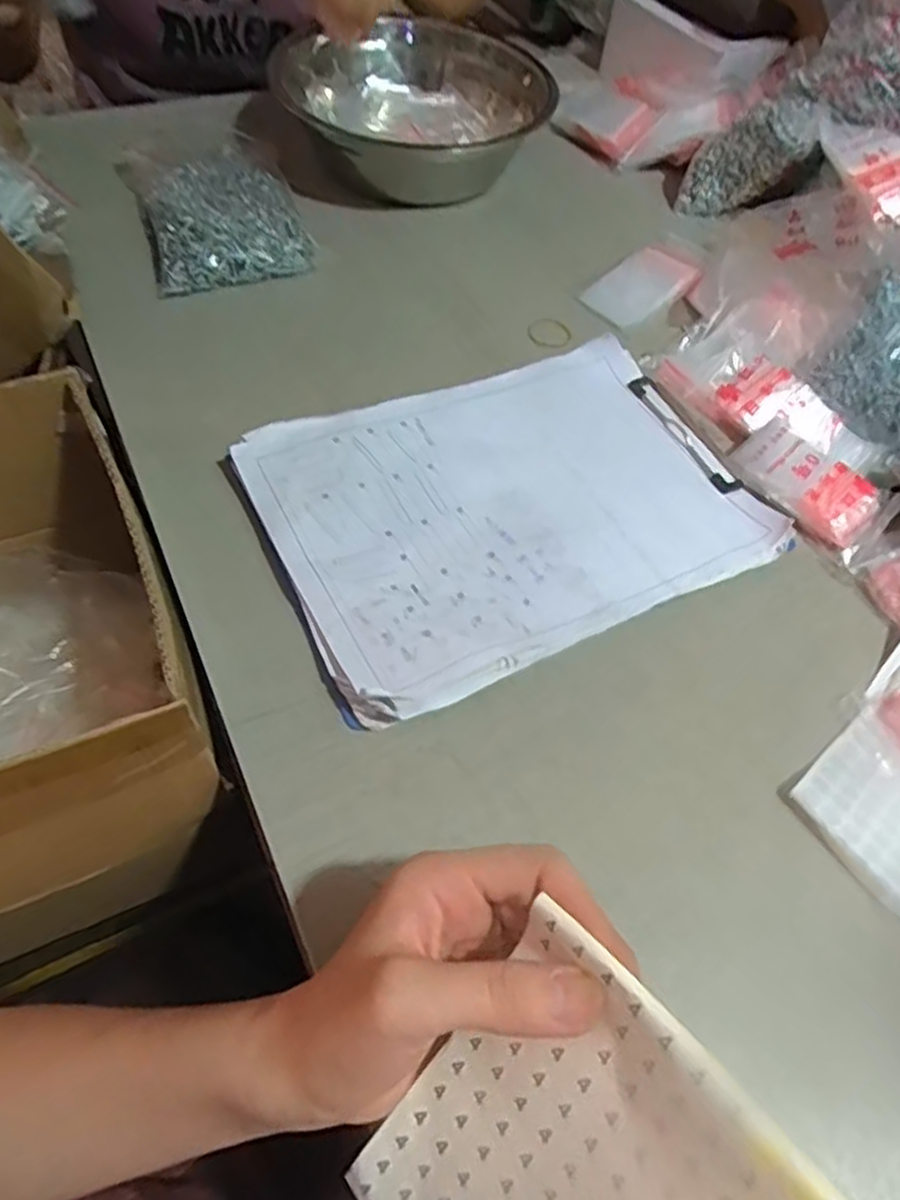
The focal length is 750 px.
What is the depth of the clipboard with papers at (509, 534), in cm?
47.4
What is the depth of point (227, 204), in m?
0.60
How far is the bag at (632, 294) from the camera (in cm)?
61.7
